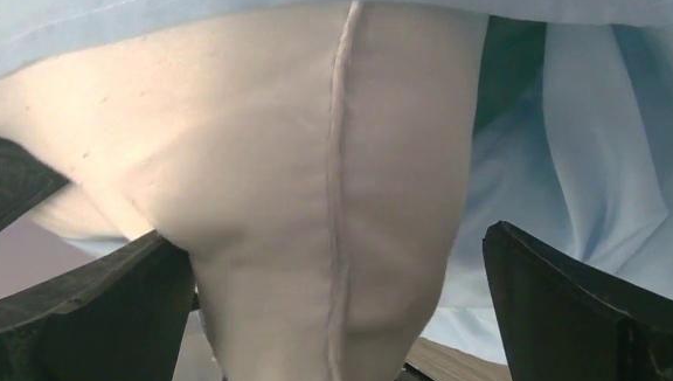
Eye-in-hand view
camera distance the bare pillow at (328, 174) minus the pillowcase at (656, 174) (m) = -0.10
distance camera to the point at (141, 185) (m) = 0.12
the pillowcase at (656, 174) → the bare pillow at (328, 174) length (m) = 0.18
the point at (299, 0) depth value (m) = 0.11
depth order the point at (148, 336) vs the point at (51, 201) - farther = point at (51, 201)
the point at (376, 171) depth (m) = 0.12
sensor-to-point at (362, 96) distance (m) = 0.11
